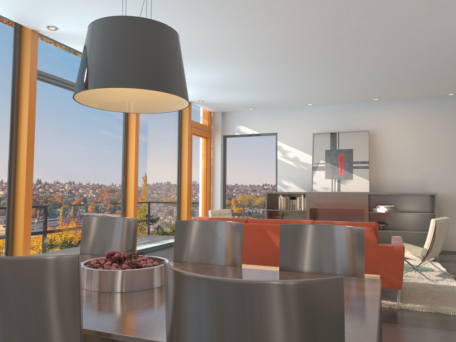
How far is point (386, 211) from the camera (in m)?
7.981
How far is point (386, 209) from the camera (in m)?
7.983
